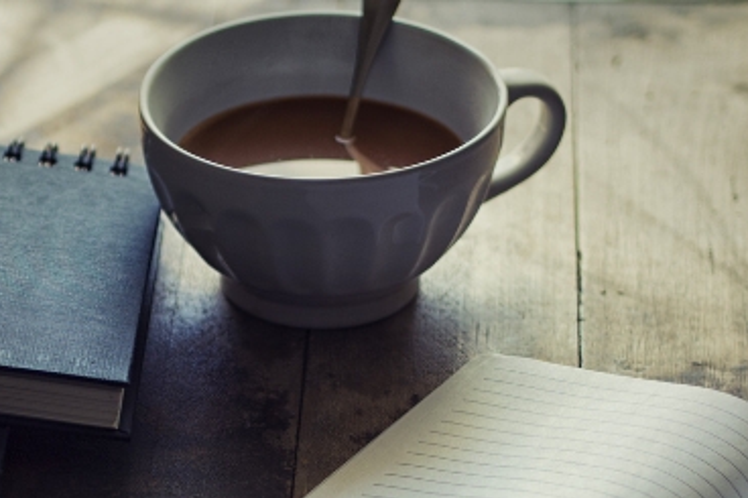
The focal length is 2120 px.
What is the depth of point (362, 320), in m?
0.702
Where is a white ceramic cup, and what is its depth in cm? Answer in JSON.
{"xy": [332, 216], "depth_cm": 63.8}
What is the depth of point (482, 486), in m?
0.614
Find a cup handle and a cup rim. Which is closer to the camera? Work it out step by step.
Cup handle: at (537, 137), depth ≈ 69.2 cm
Cup rim: at (358, 177), depth ≈ 62.9 cm
Comparison: 62.9 < 69.2
Answer: cup rim
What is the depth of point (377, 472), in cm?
63.0
